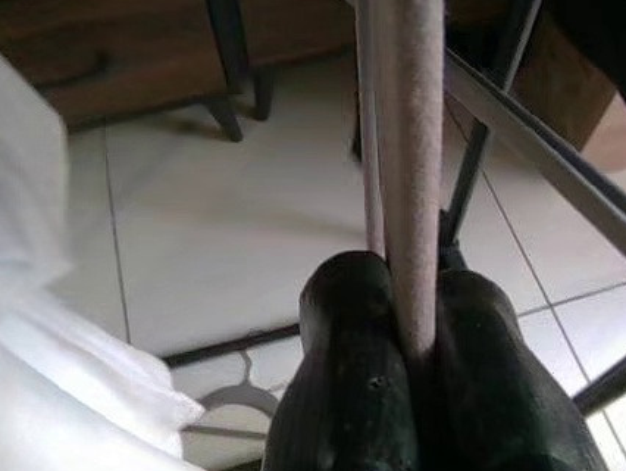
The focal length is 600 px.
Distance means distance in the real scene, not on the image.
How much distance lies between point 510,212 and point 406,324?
34.99 inches

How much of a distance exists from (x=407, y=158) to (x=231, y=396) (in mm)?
775

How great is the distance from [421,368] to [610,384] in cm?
43.7

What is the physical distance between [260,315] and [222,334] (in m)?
0.06

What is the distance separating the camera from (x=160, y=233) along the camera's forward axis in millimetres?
904

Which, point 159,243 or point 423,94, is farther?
point 159,243

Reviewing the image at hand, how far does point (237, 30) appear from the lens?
77.2 centimetres

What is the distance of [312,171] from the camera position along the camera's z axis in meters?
0.95

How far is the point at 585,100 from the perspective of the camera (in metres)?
0.81

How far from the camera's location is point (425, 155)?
61 millimetres

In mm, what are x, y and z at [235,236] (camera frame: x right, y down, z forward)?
(-113, 1, 896)

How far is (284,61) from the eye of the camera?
0.86 m

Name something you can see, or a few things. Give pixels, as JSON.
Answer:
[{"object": "grey hanger", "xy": [403, 99]}]

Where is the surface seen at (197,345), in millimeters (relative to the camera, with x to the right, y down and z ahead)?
(-155, 148, 821)

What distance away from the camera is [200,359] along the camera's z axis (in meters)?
0.81

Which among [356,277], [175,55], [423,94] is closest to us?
[423,94]

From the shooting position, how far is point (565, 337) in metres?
0.81

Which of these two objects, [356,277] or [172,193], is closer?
[356,277]
